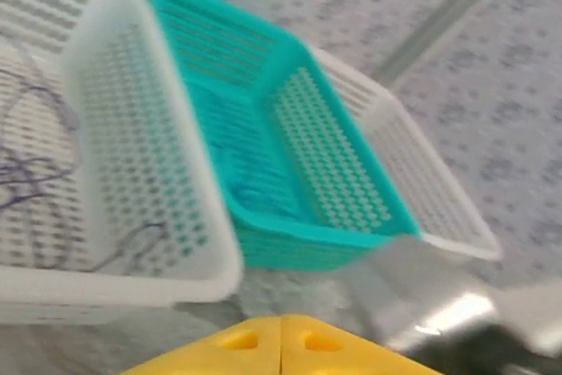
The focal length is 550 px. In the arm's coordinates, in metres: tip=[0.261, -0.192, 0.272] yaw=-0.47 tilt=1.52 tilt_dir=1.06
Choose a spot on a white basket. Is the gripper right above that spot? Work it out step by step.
White basket: pixel (154, 225)
Going straight down, the gripper lands: below the picture
Error right in the picture ≈ 0.037 m
Error up in the picture ≈ 0.244 m
Picture right, in the arm's axes = (cos(yaw), sin(yaw)) = (cos(-0.47), sin(-0.47)) = (0.892, -0.453)
Picture up, in the arm's axes = (-sin(yaw), cos(yaw)) = (0.453, 0.892)
Move = error right × picture right + error up × picture up = 0.037 × (0.892, -0.453) + 0.244 × (0.453, 0.892) = (0.144, 0.201) m
Target = tip + move = (0.261, -0.192) + (0.144, 0.201) = (0.405, 0.009) m
Length of the move = √(0.144² + 0.201²) = 0.247 m
Lined up (within 0.02 m)? 0.247 ≥ 0.02, so no
